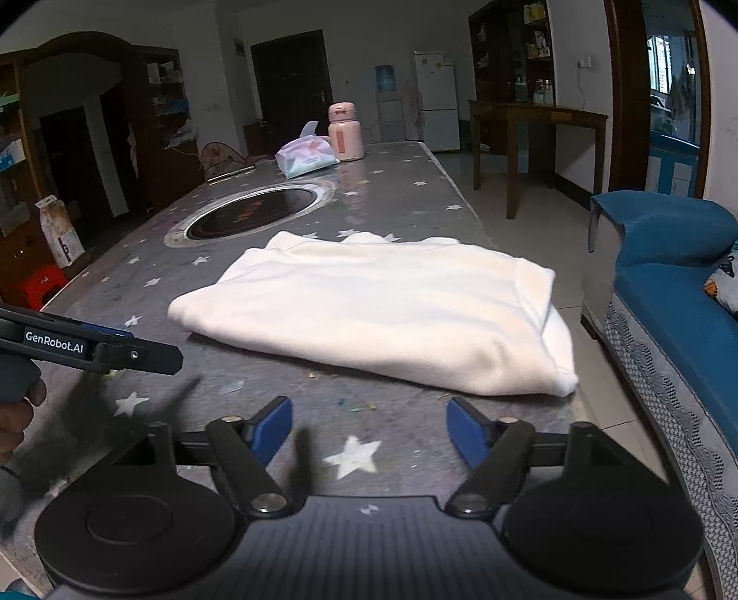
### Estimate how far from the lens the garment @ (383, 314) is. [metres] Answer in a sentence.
The garment @ (383, 314) appears at a camera distance of 0.204m.

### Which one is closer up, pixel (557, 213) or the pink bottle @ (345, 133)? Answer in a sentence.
Comparing pixel (557, 213) with the pink bottle @ (345, 133), the nearer to the camera is the pink bottle @ (345, 133).

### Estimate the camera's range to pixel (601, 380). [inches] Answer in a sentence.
In this image, the depth of pixel (601, 380) is roughly 36.4in.

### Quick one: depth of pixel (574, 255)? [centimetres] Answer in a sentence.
The distance from the camera to pixel (574, 255) is 162.6cm.

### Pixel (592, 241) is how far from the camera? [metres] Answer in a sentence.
Measured from the camera, pixel (592, 241) is 0.990m away.

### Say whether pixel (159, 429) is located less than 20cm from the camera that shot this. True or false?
True.

